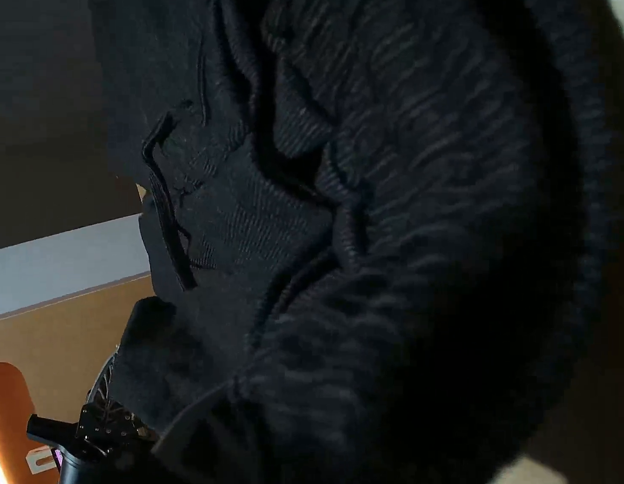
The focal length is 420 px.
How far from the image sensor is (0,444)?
5.505 ft

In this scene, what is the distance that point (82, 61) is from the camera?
54.46 inches

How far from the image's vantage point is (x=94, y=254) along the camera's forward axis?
1.36 meters

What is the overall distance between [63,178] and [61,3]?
111.5 cm

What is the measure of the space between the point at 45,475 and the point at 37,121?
5.641 ft

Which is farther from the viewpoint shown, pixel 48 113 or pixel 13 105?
pixel 48 113

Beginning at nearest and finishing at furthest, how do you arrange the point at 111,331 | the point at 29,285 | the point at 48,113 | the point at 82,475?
the point at 82,475
the point at 29,285
the point at 48,113
the point at 111,331

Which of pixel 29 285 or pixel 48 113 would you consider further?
pixel 48 113

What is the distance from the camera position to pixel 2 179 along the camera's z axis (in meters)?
1.84

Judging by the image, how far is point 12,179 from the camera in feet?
6.10

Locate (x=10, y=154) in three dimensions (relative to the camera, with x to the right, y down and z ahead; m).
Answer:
(-1.498, -0.453, 1.858)

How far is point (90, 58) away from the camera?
138.1 centimetres

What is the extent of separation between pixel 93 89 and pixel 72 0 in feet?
1.90

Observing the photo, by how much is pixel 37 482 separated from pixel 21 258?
51.52 inches

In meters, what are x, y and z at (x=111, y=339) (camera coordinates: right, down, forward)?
(-0.966, 0.468, 1.880)

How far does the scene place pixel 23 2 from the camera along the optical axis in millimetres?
990

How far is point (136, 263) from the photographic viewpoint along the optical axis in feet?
4.71

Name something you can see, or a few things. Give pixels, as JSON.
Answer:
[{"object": "black shorts", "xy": [352, 198]}]
